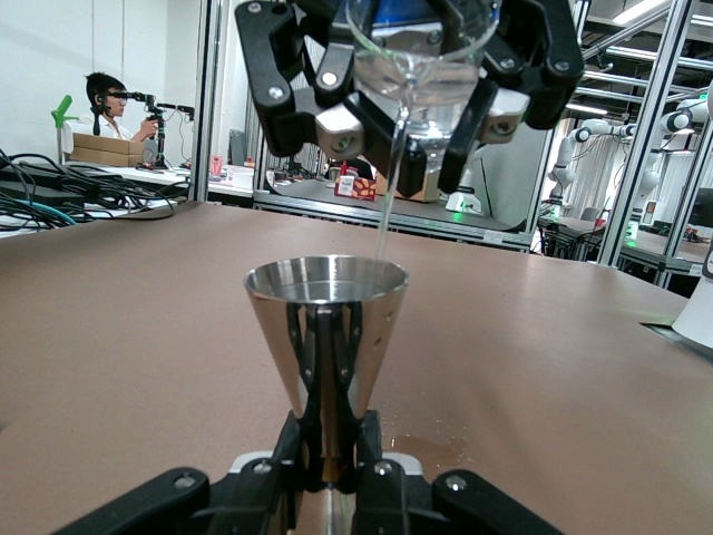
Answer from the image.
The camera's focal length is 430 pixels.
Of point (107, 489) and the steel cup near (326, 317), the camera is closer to the steel cup near (326, 317).
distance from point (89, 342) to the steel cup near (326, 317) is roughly 31.9 centimetres
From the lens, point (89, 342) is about 34.0 centimetres away.
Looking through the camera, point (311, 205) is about 177.2 centimetres away.
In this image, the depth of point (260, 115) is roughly 19.5 centimetres.
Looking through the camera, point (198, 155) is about 117.9 centimetres away.
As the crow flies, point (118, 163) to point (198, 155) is 139.2 centimetres.
